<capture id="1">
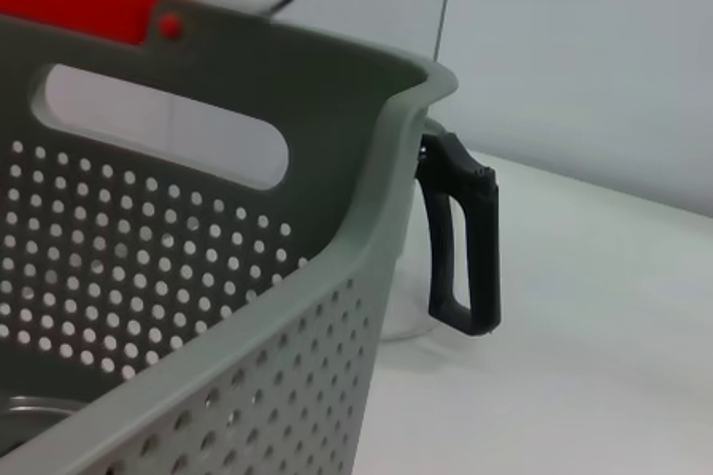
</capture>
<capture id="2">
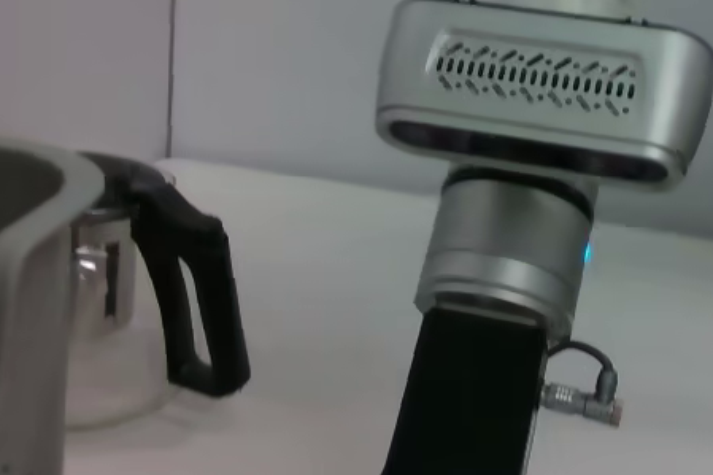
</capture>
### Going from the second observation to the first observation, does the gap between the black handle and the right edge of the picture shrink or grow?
Shrink.

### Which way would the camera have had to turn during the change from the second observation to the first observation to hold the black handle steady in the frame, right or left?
Right.

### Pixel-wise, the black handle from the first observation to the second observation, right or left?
Left.

